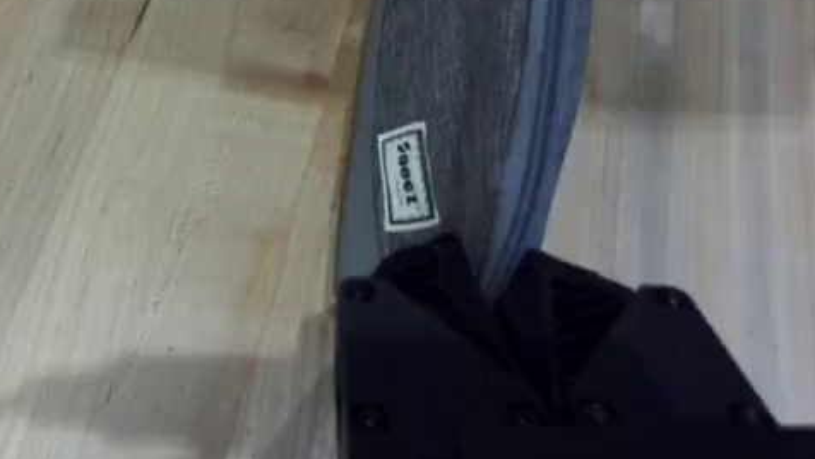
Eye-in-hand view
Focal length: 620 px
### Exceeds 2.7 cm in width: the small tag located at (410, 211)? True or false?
false

